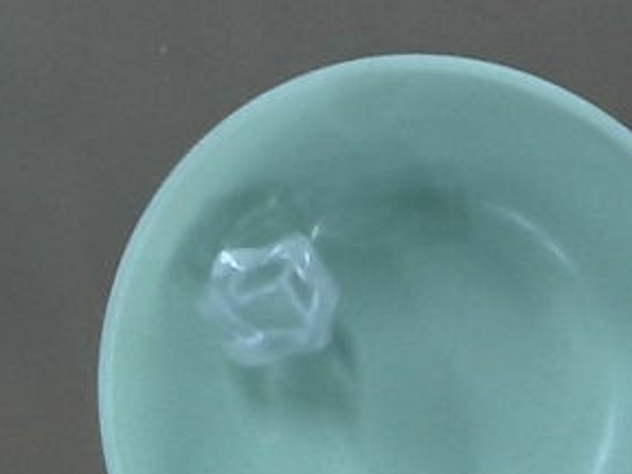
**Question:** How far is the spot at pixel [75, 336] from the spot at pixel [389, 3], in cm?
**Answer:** 13

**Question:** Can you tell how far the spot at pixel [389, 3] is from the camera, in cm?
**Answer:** 26

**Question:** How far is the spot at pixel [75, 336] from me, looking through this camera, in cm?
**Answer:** 29

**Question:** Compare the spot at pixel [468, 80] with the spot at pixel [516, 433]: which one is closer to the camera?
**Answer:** spot at pixel [468, 80]

